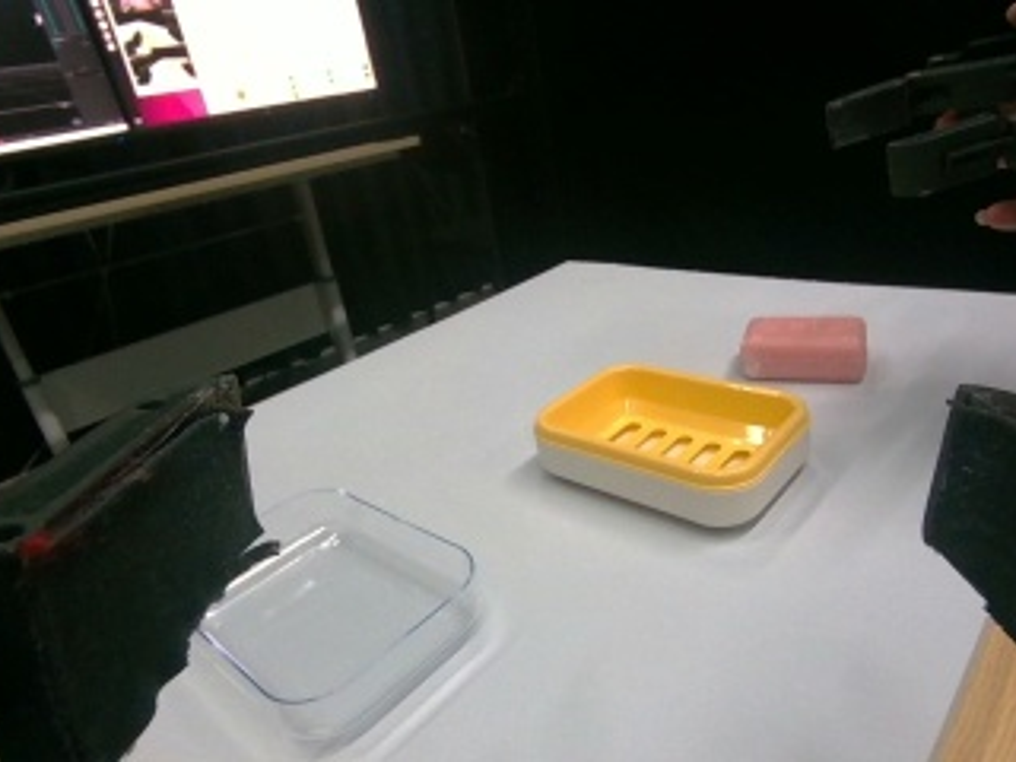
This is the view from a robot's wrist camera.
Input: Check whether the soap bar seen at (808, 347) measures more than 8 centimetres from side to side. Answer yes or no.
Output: No
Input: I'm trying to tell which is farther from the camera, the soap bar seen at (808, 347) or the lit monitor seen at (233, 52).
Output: The lit monitor
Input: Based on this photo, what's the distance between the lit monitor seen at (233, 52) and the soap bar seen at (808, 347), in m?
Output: 1.687 metres
